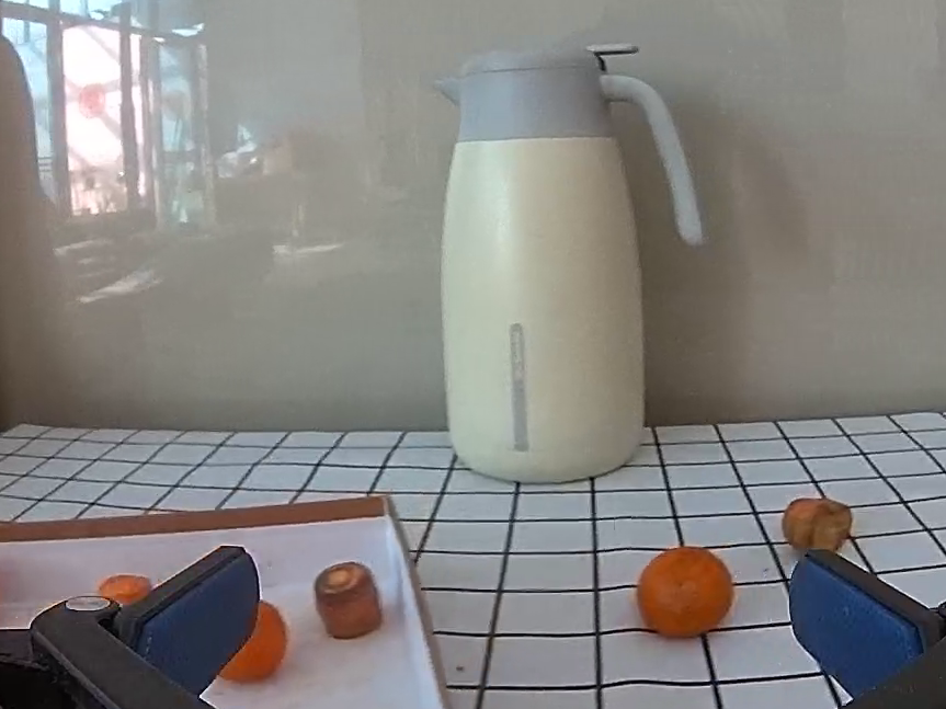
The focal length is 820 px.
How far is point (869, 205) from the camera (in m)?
0.599
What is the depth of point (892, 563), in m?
0.386
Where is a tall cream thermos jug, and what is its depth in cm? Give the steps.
Pixel: (540, 276)
Edge pixels: (567, 48), (576, 477)
Apparent size = √((576 − 567)² + (477 − 48)²) = 429 px
Real size ≈ 26.7 cm
Depth = focal length × real size / apparent size = 820 × 26.7 / 429 = 51.0 cm
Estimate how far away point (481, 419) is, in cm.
51.6
